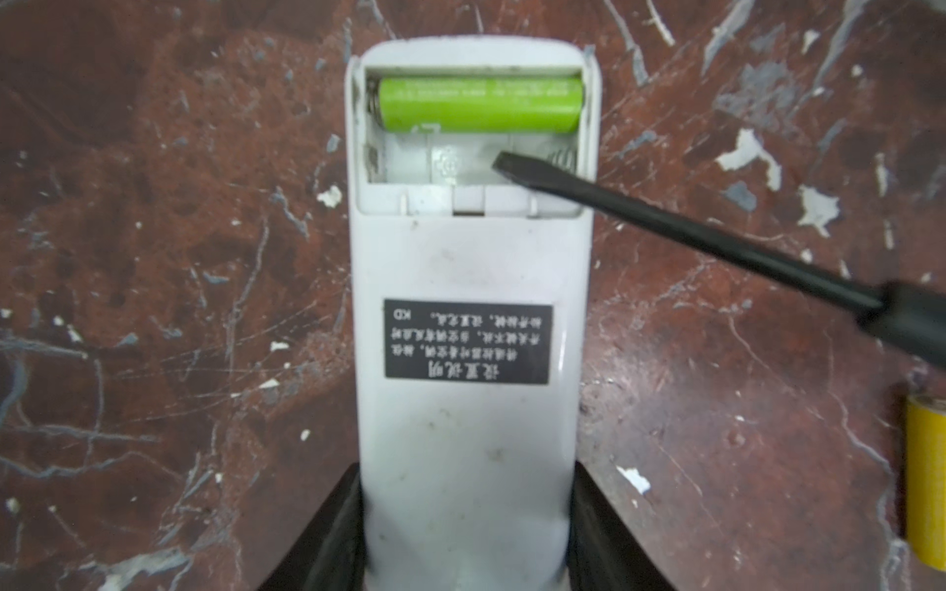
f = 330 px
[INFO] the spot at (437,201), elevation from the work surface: 0.7 inches.
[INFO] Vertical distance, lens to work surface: 3.6 inches.
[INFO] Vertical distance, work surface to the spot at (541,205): 0.7 inches.
